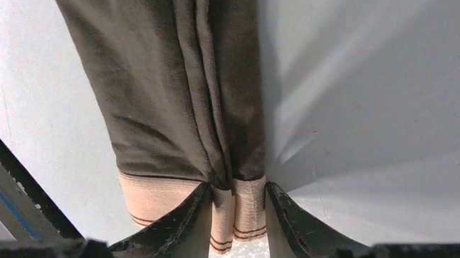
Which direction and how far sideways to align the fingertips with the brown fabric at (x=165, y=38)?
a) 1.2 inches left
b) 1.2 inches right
a)
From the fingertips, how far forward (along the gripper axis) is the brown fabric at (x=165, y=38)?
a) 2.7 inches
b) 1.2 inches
b)
